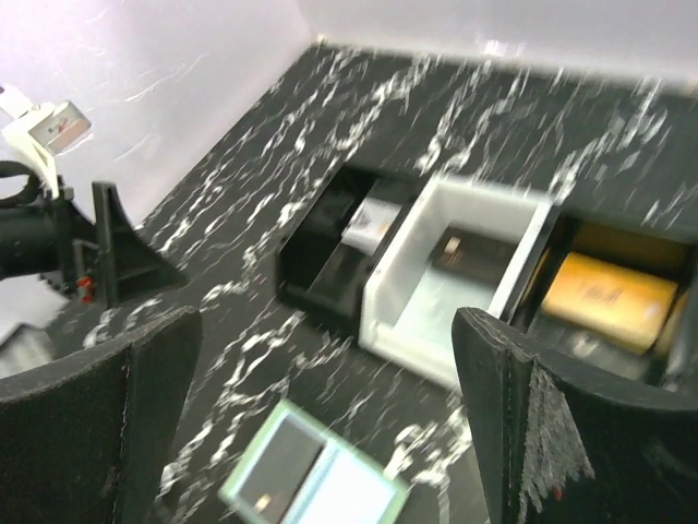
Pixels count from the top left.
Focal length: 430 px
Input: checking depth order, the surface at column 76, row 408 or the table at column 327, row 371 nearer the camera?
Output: The surface at column 76, row 408.
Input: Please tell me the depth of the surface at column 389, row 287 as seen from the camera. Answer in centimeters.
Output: Around 41.2 cm.
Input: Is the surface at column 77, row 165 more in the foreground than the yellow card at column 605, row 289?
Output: No.
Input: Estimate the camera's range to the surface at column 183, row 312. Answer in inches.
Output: Around 5.2 in.
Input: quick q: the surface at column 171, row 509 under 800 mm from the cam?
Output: Yes.
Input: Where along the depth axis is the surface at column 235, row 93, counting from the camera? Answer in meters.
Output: Around 0.786 m.
